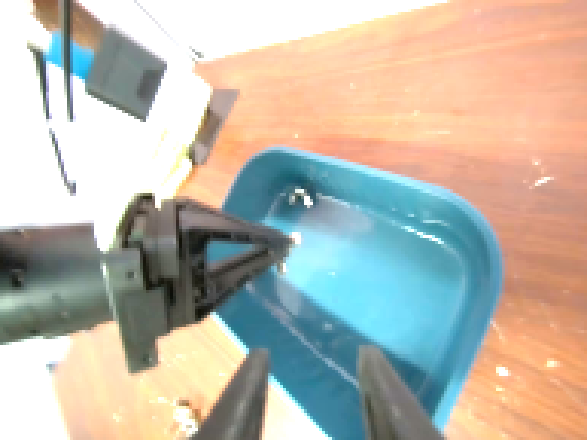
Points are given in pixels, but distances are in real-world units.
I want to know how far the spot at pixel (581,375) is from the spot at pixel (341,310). approx. 0.157 meters
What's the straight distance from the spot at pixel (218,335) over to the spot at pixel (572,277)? approx. 0.334 meters
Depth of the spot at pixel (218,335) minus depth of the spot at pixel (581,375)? approx. 0.169 meters
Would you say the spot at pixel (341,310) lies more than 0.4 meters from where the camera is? nope
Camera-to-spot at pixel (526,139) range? approx. 0.196 meters
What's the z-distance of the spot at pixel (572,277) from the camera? approx. 0.157 meters
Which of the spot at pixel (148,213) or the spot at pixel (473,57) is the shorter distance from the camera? the spot at pixel (148,213)
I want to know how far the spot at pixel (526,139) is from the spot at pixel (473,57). approx. 0.104 meters
